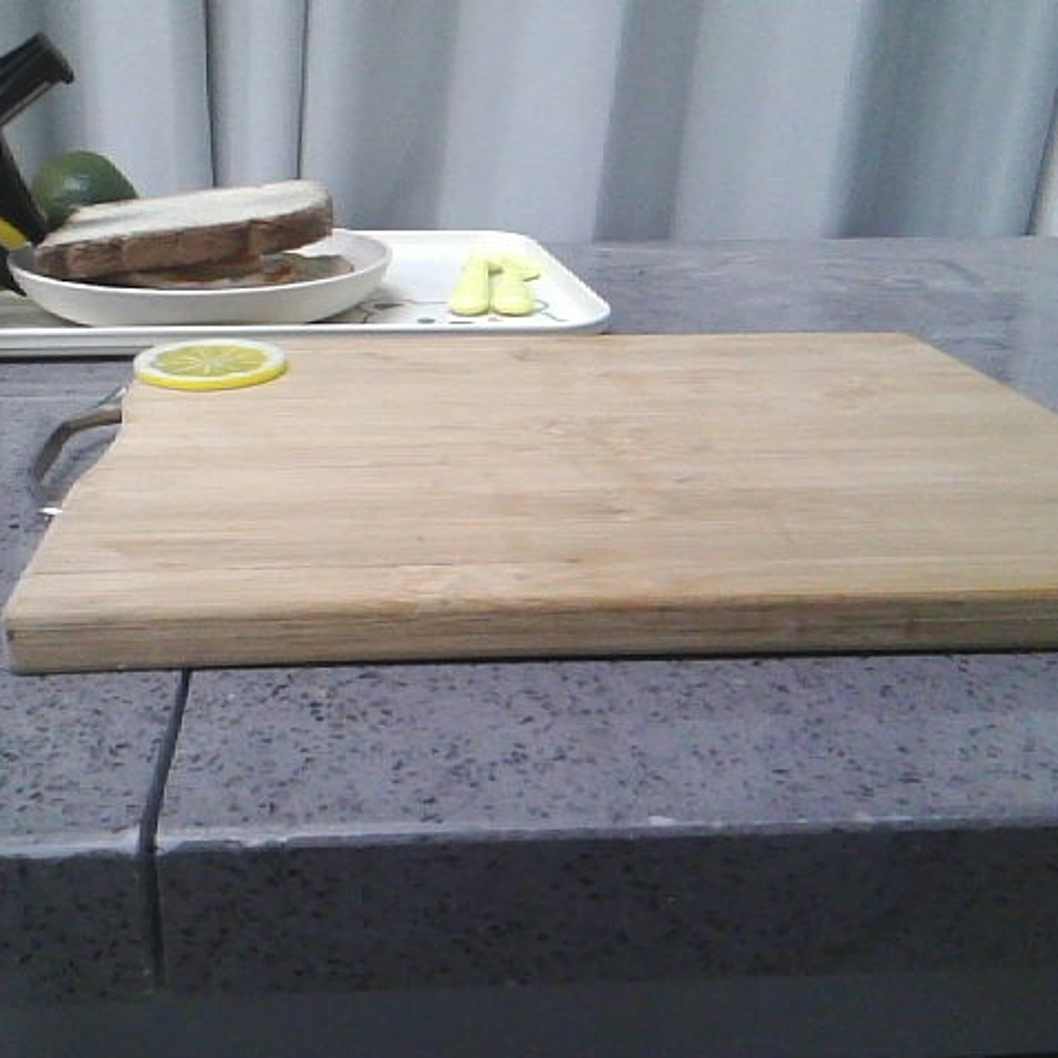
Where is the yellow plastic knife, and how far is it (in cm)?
(509, 300), 56.1 cm
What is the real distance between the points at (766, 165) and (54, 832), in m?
0.780
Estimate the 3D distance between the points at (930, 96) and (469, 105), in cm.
36.0
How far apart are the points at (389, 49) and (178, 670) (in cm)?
64.8
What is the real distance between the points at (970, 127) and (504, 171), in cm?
34.6
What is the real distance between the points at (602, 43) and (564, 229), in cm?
12.8
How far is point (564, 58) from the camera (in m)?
0.774
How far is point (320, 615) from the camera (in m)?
0.254
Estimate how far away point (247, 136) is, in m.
0.763
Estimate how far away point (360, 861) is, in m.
0.209
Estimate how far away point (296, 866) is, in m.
0.209
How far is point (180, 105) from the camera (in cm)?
74.7
